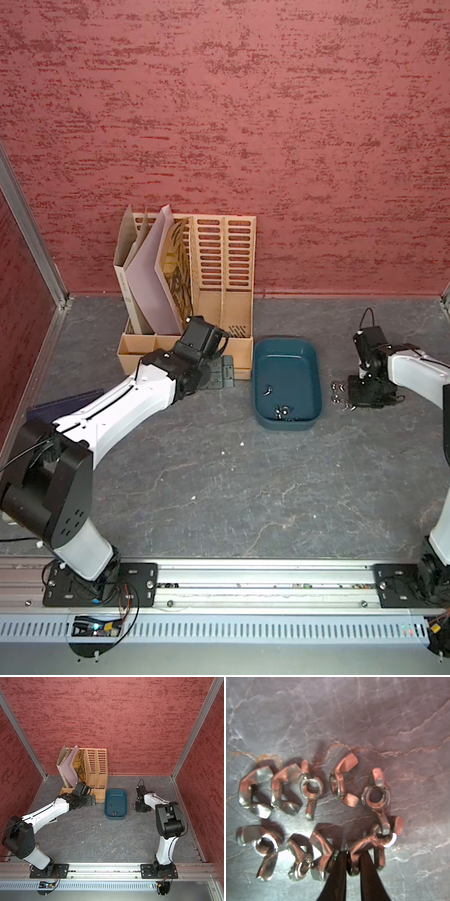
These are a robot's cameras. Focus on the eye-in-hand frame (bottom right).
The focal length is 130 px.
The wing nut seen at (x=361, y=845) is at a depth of 9.0 cm.
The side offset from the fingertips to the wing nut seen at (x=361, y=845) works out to 0.6 cm to the right.
